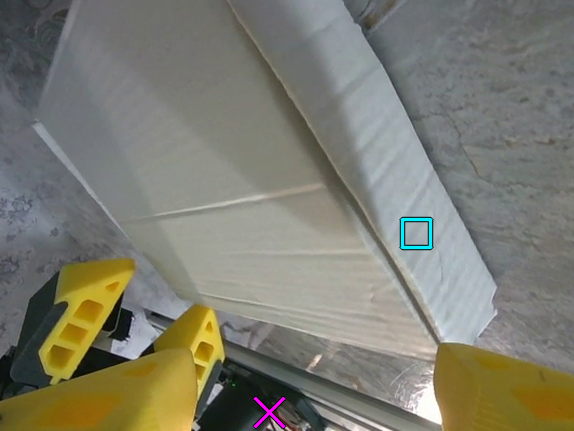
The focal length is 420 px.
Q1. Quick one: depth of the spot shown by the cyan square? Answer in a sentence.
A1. It's about 10.5 cm away.

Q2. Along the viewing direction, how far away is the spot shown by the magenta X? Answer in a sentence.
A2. It's 43.6 cm away.

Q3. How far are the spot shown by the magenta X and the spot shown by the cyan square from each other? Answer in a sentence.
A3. The distance is about 38.8 cm.

